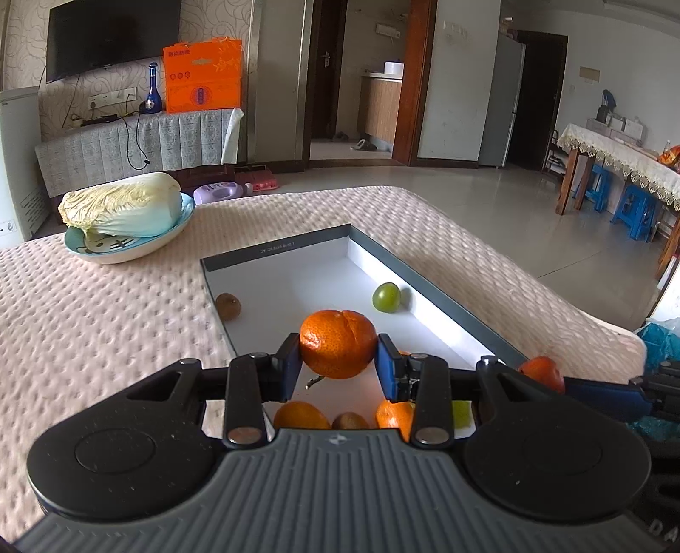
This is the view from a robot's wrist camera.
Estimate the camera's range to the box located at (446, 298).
0.26 m
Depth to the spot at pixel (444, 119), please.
2.50 m
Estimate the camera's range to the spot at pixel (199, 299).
0.30 m
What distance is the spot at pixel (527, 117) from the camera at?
3.20 m
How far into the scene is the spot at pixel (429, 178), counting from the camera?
2.48 m
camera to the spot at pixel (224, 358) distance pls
0.24 m
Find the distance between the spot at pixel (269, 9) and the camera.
1.49 m
